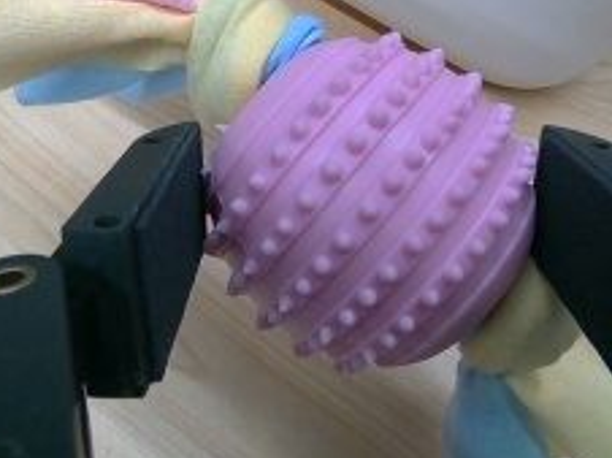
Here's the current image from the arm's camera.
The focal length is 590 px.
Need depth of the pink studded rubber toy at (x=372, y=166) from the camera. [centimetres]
8.5
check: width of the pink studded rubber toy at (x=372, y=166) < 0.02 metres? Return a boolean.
false
